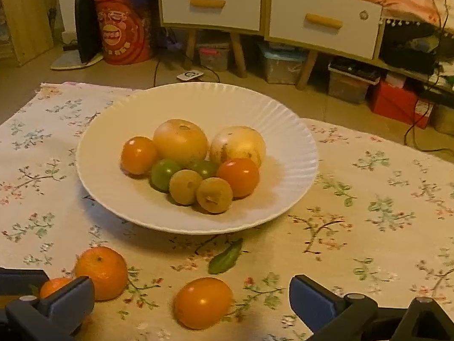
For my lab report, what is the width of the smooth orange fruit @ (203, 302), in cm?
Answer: It's about 3.9 centimeters across.
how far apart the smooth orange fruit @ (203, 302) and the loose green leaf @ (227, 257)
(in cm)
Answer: I get 5.5 centimeters.
